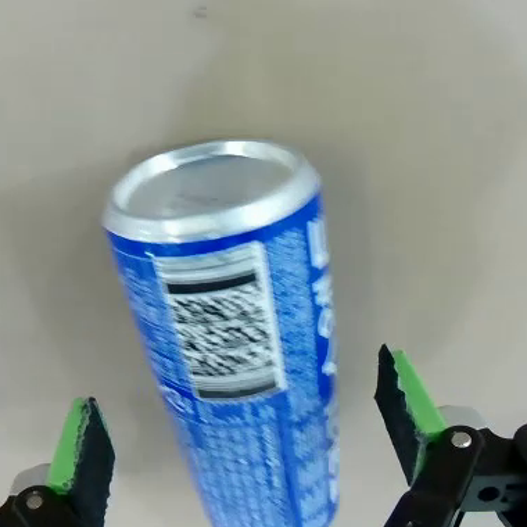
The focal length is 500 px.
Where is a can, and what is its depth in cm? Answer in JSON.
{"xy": [214, 223], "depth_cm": 10.0}
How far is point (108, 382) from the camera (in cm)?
18.0
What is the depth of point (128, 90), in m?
0.13
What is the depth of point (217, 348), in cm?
11.0
